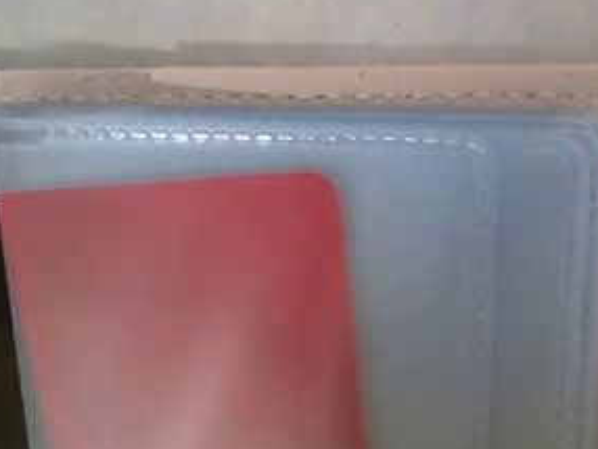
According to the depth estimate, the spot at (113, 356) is 4 inches from the camera.
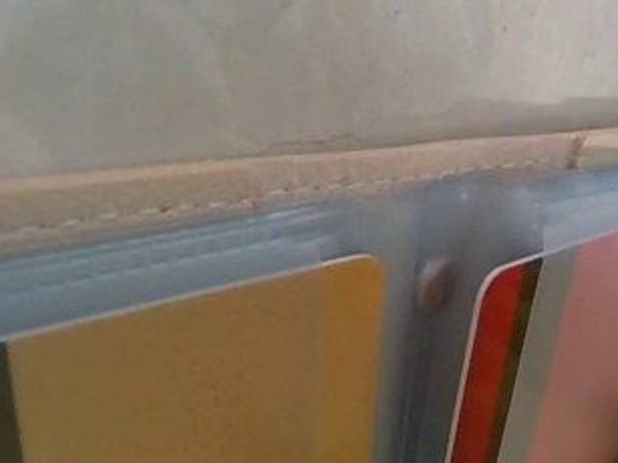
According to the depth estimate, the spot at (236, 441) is 3 inches from the camera.
